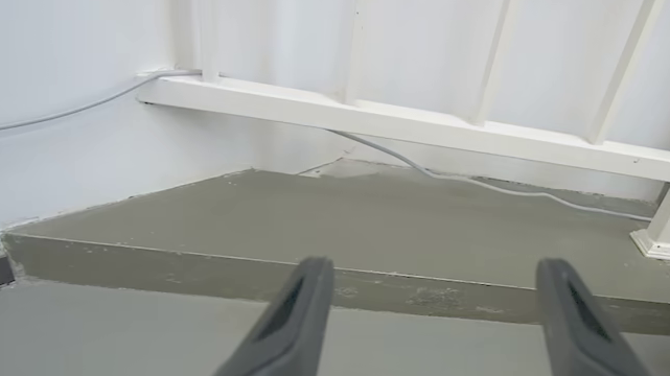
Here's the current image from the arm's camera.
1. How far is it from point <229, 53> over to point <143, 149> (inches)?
7.3 in.
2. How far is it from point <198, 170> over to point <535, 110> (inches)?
24.8 in.
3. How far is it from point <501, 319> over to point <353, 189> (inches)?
13.4 in.
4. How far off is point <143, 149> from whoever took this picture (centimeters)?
78.9 cm.
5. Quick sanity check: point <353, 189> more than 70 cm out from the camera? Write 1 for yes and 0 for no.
1
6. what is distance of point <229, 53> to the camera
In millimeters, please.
796 mm.
